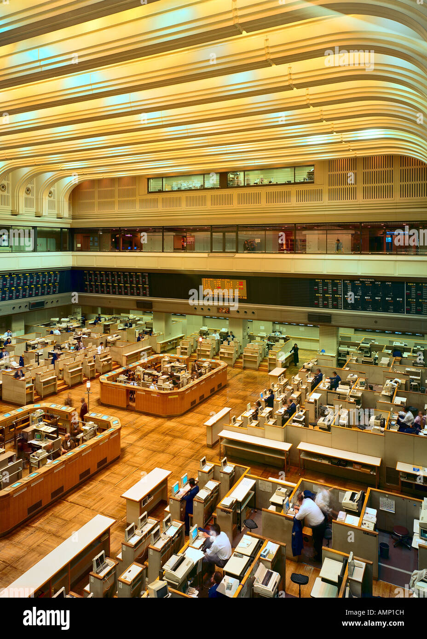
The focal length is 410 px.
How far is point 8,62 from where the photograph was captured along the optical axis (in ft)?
23.4

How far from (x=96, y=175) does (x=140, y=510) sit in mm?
15367

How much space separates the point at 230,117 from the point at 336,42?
375 cm

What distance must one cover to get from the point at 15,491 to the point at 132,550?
2793 millimetres

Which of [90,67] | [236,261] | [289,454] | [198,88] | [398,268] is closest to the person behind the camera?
[90,67]

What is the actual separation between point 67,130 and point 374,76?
8.36 meters

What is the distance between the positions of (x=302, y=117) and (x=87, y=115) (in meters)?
4.97

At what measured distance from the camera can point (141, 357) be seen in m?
18.3

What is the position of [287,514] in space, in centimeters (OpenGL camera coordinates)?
(122, -323, -678)

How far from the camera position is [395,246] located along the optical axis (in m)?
14.6

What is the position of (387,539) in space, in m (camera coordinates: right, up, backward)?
(3.10, -3.92, -7.33)

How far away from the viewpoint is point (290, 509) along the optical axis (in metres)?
6.93

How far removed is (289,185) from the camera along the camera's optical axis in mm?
16375

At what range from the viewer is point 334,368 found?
14062 mm

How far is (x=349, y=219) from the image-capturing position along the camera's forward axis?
1541 cm

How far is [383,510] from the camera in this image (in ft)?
24.4

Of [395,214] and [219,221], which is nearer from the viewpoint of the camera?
[395,214]

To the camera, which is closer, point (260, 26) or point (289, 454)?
point (260, 26)

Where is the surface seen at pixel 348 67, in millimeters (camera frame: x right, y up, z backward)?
(2132, 3998, -6500)

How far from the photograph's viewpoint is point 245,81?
748 centimetres

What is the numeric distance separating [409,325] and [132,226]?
13152 mm

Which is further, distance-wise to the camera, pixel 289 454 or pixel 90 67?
pixel 289 454

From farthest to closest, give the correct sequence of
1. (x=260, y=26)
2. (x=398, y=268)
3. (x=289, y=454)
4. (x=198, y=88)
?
(x=398, y=268) > (x=289, y=454) > (x=198, y=88) > (x=260, y=26)
